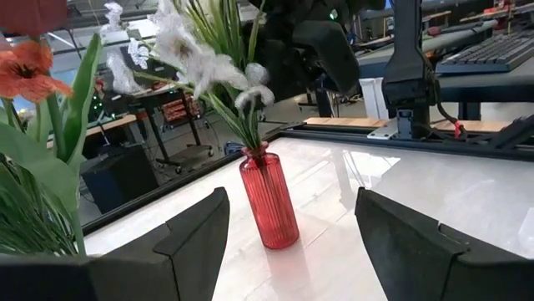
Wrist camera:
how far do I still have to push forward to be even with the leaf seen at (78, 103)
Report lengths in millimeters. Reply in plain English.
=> Only counting the approach direction, the leaf seen at (78, 103) is forward of the fingertip plane by 68mm.
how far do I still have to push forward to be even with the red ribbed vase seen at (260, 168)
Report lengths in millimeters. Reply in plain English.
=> Only counting the approach direction, the red ribbed vase seen at (260, 168) is forward of the fingertip plane by 196mm.
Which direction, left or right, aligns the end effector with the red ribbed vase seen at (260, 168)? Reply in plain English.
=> Measured against the claw, the red ribbed vase seen at (260, 168) lies left.
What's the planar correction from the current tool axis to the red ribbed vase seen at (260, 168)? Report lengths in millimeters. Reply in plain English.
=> The alignment correction needed for the red ribbed vase seen at (260, 168) in the tool frame is 21mm to the left and 70mm down.
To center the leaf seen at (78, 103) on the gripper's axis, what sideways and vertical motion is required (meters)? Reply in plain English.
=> Aligning the claw with the leaf seen at (78, 103) in the gripper frame takes 0.127m to the left and 0.028m up.
